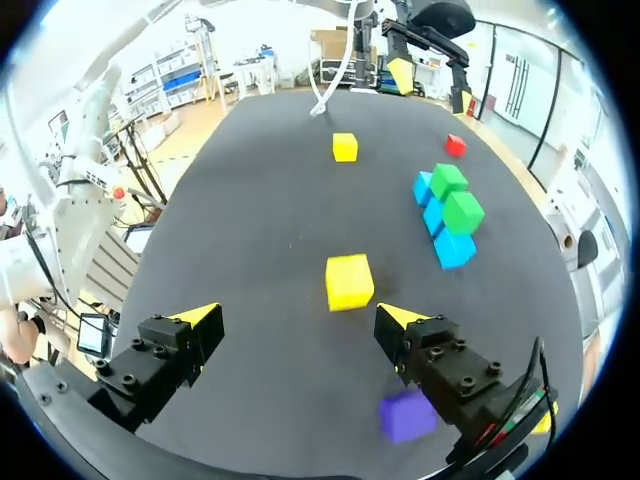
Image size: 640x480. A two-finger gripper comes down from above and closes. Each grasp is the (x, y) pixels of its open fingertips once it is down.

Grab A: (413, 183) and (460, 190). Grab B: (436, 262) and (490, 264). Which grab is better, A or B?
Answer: A

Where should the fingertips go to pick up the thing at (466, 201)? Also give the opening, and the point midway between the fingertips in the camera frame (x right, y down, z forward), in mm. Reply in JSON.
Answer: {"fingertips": [[420, 211], [482, 229]], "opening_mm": 80, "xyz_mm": [149, -12, 175]}

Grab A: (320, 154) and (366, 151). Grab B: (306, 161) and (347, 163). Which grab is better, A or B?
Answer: A

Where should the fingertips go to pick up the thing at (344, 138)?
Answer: [[325, 151], [361, 151]]

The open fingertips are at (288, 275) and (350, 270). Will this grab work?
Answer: No

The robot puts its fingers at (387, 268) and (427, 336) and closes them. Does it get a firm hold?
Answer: No

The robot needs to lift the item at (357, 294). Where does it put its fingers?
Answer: [[313, 291], [376, 284]]

